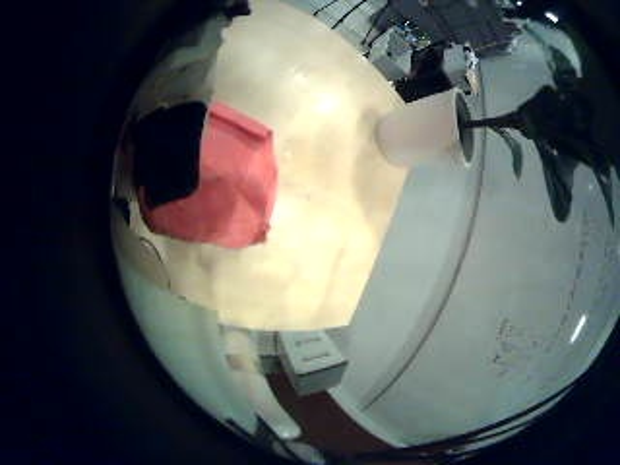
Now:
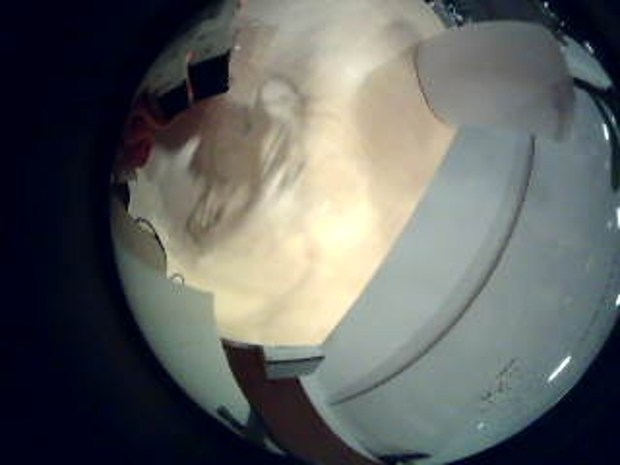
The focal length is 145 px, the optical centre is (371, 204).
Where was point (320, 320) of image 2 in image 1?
[345, 300]
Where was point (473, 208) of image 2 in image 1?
[441, 211]
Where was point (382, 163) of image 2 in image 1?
[367, 201]
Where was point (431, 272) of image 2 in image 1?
[417, 266]
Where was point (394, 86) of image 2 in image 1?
[367, 161]
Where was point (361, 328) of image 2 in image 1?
[372, 327]
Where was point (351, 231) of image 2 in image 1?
[357, 238]
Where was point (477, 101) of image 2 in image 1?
[410, 162]
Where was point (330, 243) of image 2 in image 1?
[348, 245]
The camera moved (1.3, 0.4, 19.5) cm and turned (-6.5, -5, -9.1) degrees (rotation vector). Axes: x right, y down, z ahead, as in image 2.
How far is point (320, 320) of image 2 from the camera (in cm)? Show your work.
Same point in image 1: (345, 300)
Lens distortion: too large to triangulate
Depth by eye ≈ 22.3 cm
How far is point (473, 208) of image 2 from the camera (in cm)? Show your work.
Same point in image 1: (441, 211)
Lens distortion: too large to triangulate
Depth by eye ≈ 56.3 cm
